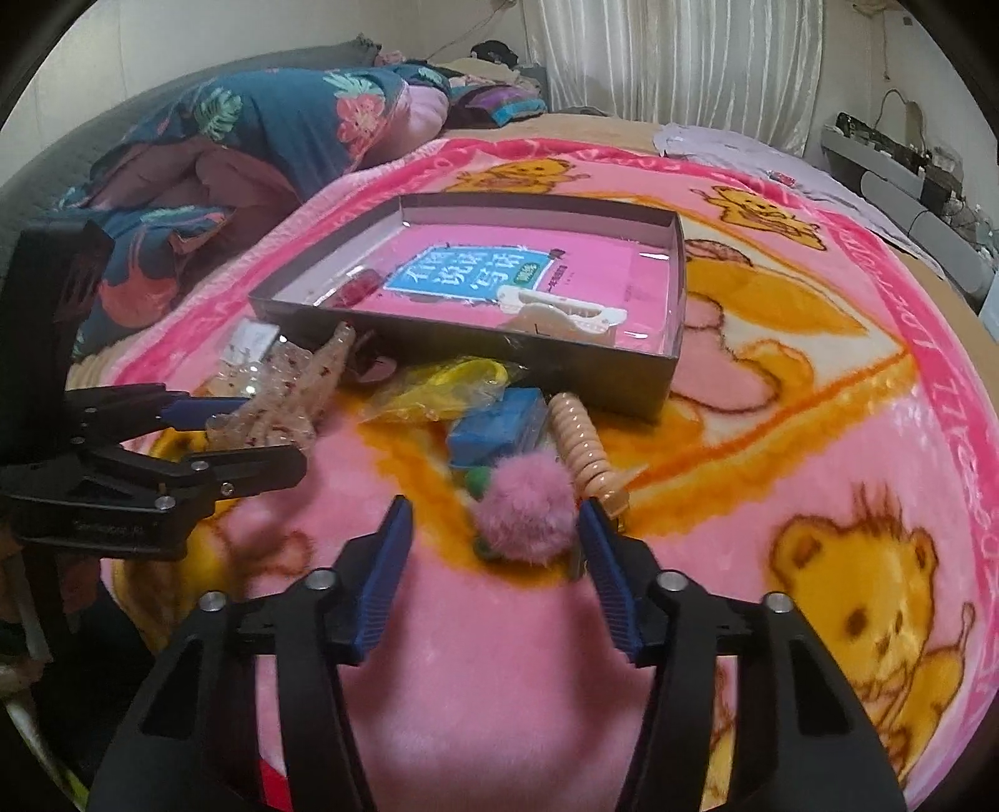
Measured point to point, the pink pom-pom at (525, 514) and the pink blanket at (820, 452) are 0.170 m apart.
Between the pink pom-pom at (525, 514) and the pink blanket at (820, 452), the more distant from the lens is the pink blanket.
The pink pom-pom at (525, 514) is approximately 0.035 m in width.
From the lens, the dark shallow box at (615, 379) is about 0.170 m away.
